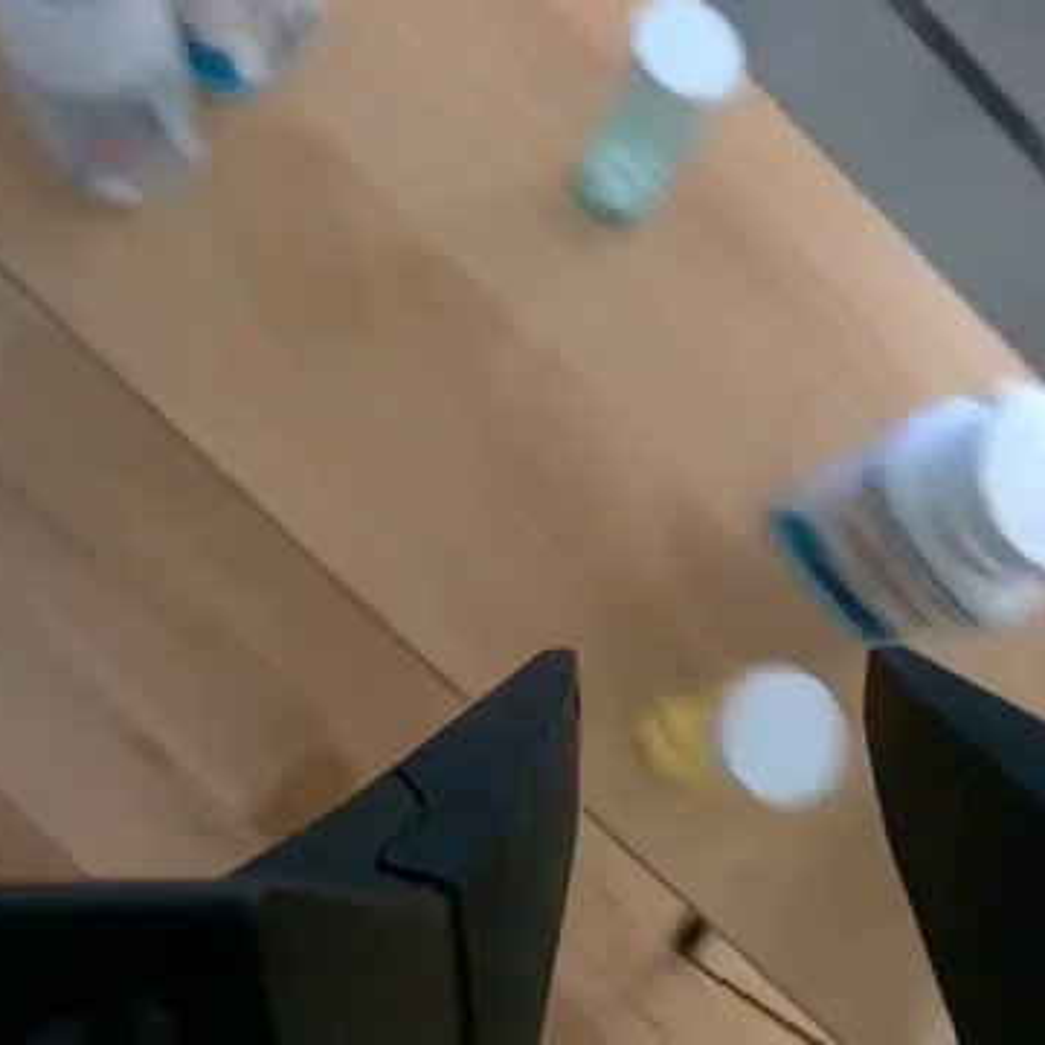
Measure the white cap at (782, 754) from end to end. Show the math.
Real span: about 2.7 cm
Endpoints: (782, 666), (782, 808)
Span in pixels = 808 - 666 = 142 px
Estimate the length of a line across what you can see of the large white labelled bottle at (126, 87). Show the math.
Real span: about 3.5 cm
Endpoints: (26, 110), (187, 74)
Span in pixels = sqrt((187 - 26)^2 + (110 - 74)^2) = 165 px
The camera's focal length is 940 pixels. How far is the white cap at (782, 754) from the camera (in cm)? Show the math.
Depth = focal length * real span / span in pixels = 940 * 2.7 / 142 = 17.9 cm
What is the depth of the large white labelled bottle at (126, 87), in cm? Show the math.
Depth = focal length * real span / span in pixels = 940 * 3.5 / 165 = 19.9 cm
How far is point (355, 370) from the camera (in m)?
0.23
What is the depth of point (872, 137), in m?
1.59
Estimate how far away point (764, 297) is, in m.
0.28
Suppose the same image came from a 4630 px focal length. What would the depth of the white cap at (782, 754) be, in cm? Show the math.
Depth = focal length * real span / span in pixels = 4630 * 2.7 / 142 = 88.0 cm
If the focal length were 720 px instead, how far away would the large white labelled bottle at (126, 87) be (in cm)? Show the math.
Depth = focal length * real span / span in pixels = 720 * 3.5 / 165 = 15.3 cm
